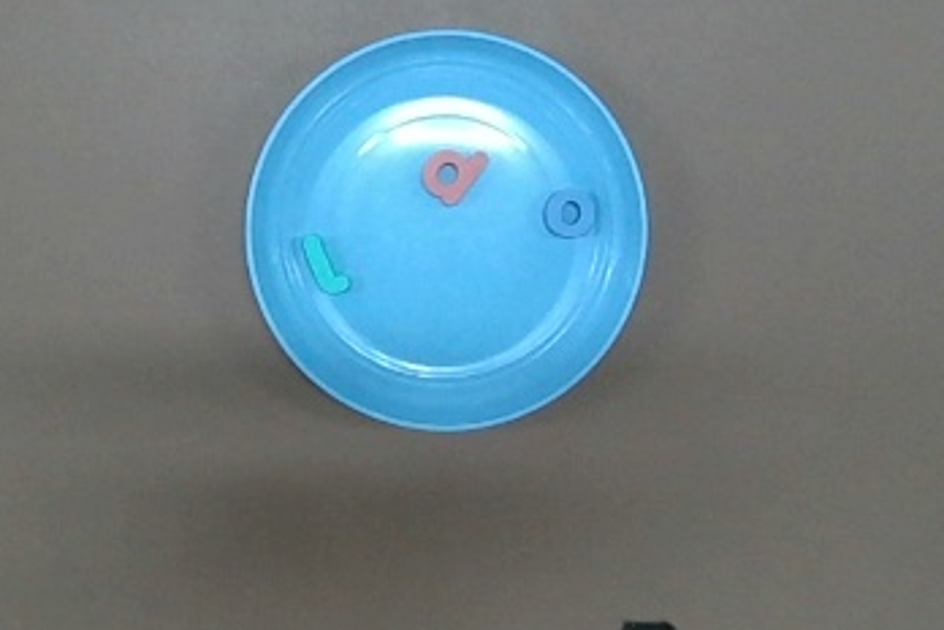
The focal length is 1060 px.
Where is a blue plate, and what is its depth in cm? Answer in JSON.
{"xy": [446, 215], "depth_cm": 53.8}
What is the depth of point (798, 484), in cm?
55.6
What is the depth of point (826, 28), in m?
0.54
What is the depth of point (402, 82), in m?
0.53
